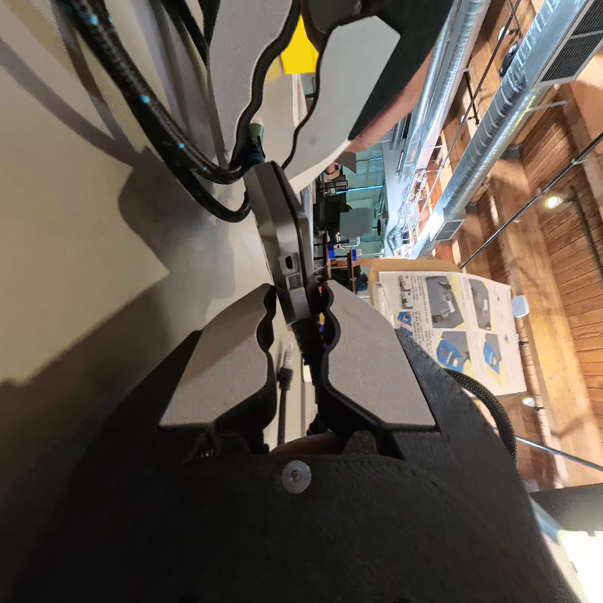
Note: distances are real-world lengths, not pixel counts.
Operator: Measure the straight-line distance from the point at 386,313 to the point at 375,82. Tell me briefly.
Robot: They're about 50.0cm apart.
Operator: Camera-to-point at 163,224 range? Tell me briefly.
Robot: I'd estimate 11.9cm.
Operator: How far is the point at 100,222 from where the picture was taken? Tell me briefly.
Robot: Its depth is about 8.8cm.
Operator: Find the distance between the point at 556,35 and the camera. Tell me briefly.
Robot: About 185.2cm from the camera.
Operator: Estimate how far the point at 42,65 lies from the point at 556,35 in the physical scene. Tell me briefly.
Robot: Just about 323.5cm.
